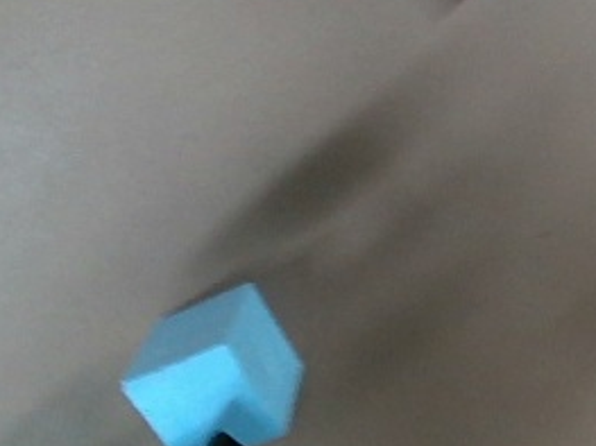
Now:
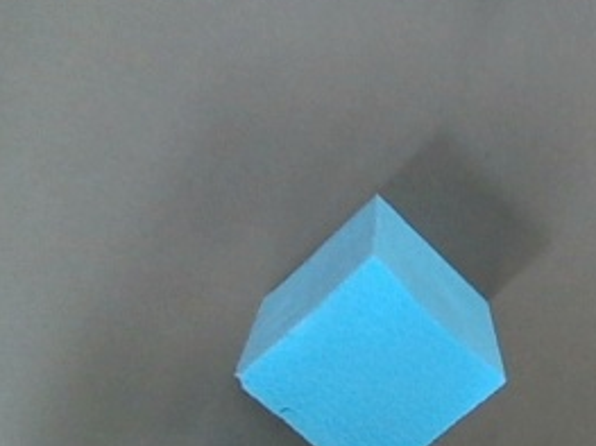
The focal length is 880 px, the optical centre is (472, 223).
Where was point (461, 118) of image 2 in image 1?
[319, 250]
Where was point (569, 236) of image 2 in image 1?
[368, 338]
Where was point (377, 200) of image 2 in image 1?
[247, 285]
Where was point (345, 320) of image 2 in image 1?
[199, 372]
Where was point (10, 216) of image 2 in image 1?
[9, 217]
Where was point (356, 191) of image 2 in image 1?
[240, 271]
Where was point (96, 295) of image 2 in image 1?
[50, 280]
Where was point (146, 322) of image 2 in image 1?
[78, 306]
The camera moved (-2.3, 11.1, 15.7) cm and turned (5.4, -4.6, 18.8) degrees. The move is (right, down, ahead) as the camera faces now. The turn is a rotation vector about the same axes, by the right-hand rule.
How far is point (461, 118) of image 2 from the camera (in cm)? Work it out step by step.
Same point in image 1: (319, 250)
Lens distortion: small
Corrected for the turn = (319, 250) rotated by (-5.4, 4.6, -18.8) degrees = (419, 368)
Parallax in y = 368 - 118 = 250 px
Pixels from centre = 368 - 223 = 145 px
Depth = (focal length * move down - pixels from centre * move ahead) / parallax = (880 * 11.1 - 145 * 15.7) / 250 = (9768 - 2276.5) / 250 = 7491.5 / 250 = 30.0 cm
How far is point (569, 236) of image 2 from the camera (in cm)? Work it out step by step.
Same point in image 1: (368, 338)
Lens distortion: small
Corrected for the turn = (368, 338) rotated by (-5.4, 4.6, -18.8) degrees = (493, 438)
Parallax in y = 438 - 236 = 202 px
Pixels from centre = 438 - 223 = 215 px
Depth = (focal length * move down - pixels from centre * move ahead) / parallax = (880 * 11.1 - 215 * 15.7) / 202 = (9768 - 3375.5) / 202 = 6392.5 / 202 = 31.6 cm
